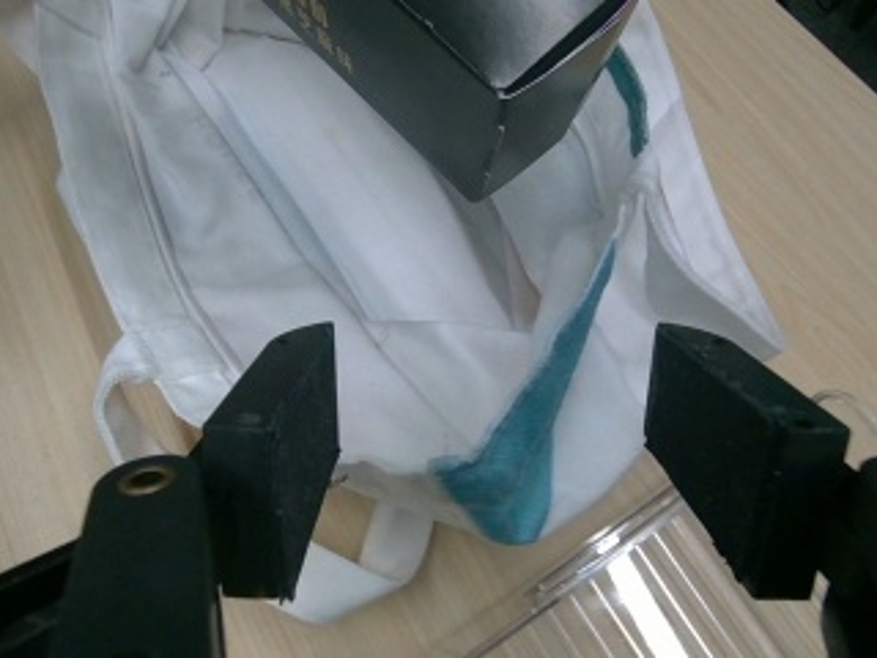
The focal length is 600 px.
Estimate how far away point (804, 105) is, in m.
0.369
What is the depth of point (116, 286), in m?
0.220
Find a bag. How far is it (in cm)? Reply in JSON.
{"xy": [316, 248], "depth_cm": 26.5}
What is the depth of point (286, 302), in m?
0.236
